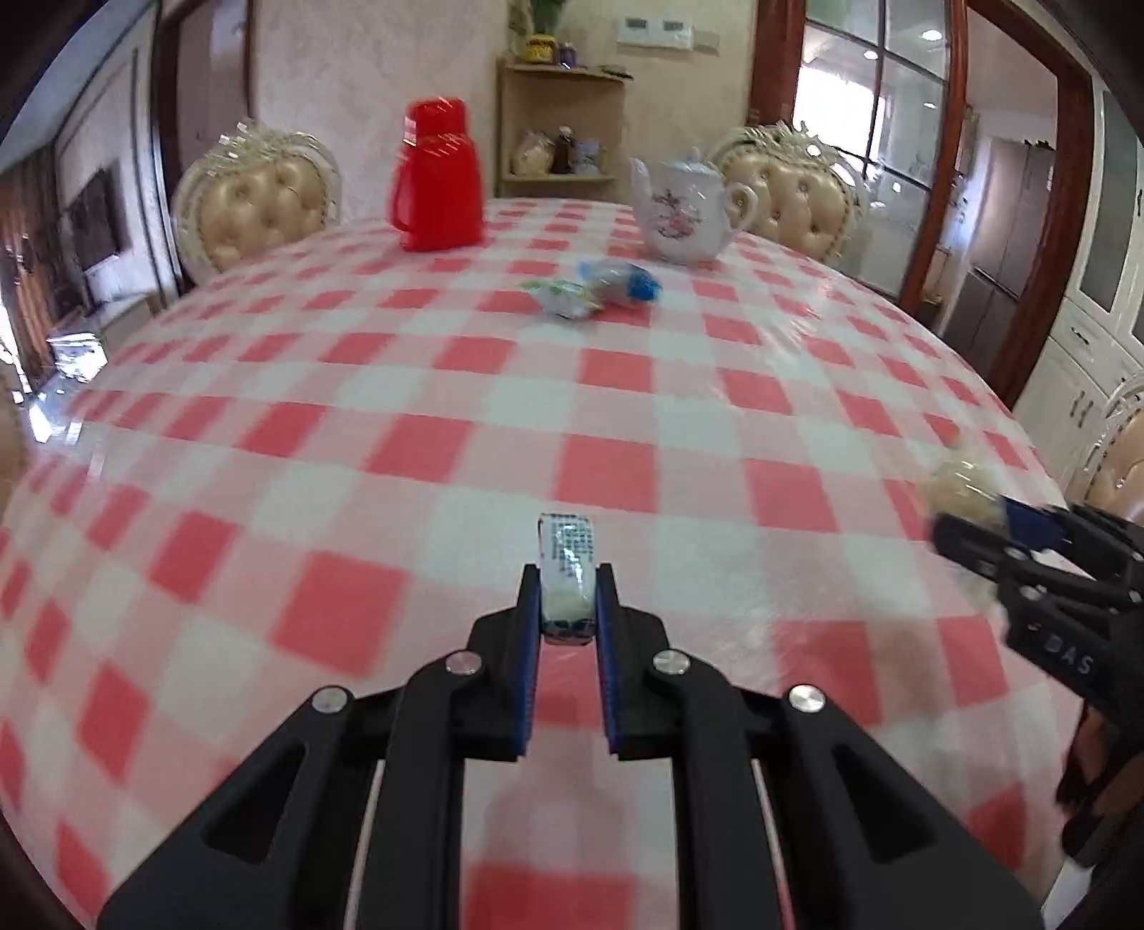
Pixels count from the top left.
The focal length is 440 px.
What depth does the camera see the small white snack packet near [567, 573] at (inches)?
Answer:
5 inches
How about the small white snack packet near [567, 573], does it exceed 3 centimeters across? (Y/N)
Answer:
N
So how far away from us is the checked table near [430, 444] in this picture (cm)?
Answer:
26 centimeters
